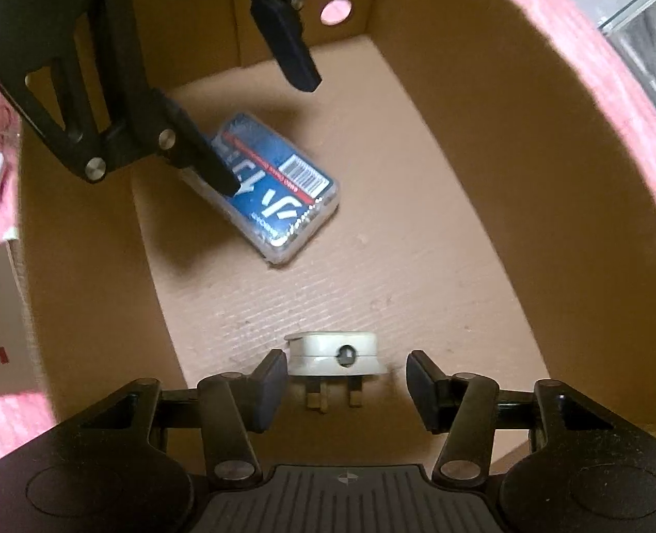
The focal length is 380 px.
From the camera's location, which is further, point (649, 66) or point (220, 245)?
point (649, 66)

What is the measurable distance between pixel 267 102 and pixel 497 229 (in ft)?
0.534

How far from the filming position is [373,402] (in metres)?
0.191

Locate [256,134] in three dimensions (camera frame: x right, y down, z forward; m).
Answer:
(-0.039, -0.071, 0.196)

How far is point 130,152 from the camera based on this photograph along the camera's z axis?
4.67 inches

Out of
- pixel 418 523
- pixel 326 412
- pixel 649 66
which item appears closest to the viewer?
pixel 418 523

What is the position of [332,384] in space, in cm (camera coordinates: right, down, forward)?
(0.2, 6.0, 19.0)

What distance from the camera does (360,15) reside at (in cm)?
23.6

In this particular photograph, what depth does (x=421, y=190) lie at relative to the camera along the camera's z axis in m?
0.222

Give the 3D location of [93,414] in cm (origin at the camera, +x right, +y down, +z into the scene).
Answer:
(-5.2, 3.2, 6.9)

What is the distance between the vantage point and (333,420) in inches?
7.35

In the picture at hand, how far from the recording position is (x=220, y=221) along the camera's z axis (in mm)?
209

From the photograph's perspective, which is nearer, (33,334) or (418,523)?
(418,523)

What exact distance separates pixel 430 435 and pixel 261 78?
0.245m

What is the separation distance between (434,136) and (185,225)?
161mm

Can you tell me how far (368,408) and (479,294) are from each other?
0.294 ft

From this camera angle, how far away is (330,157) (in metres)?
0.223

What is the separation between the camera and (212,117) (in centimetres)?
22.8

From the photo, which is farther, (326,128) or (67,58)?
(326,128)

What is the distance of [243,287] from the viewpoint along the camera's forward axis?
0.653ft

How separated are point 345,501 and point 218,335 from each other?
15.3 centimetres

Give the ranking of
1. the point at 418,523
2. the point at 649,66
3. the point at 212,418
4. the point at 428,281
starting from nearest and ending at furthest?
the point at 418,523
the point at 212,418
the point at 428,281
the point at 649,66

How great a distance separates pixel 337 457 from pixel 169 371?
0.311 ft
